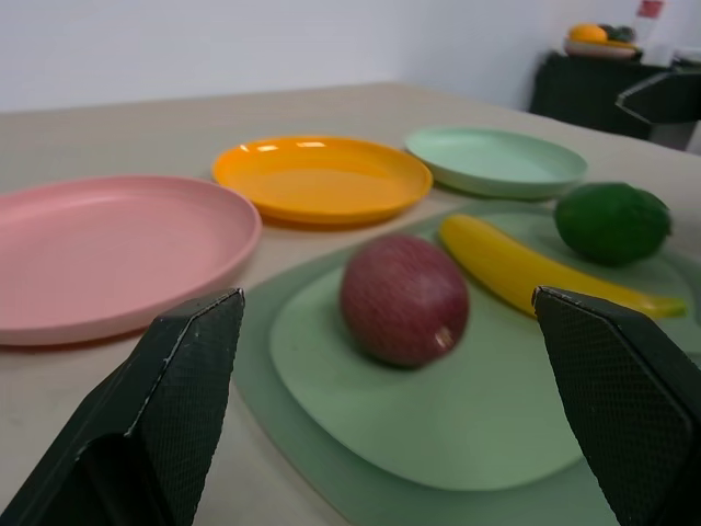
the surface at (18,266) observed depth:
26 centimeters
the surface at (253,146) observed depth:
43 centimeters
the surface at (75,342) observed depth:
20 centimeters
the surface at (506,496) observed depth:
15 centimeters
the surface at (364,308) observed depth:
19 centimeters
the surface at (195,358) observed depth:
7 centimeters
